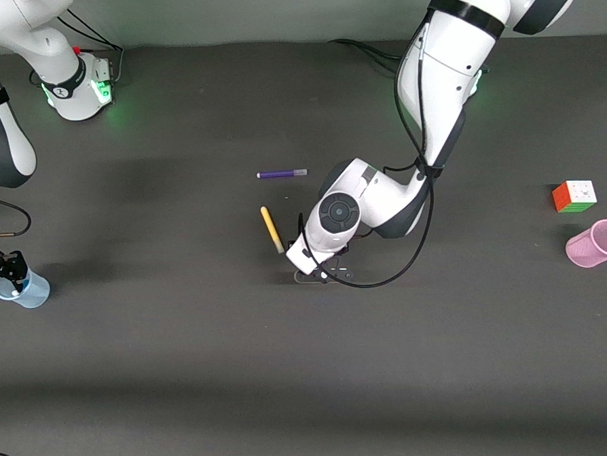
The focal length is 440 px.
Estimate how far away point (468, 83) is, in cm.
66.1
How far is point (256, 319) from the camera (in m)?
1.05
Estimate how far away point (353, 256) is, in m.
1.09
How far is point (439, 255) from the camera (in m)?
1.08
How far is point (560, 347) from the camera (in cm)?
99.3
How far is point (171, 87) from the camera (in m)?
1.29
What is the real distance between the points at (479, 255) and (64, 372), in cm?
102.2
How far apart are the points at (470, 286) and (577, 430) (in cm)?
35.6
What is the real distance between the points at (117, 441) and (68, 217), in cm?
56.9
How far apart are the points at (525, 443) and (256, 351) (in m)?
0.59
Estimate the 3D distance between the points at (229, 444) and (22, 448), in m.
0.45
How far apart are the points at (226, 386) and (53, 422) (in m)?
0.39
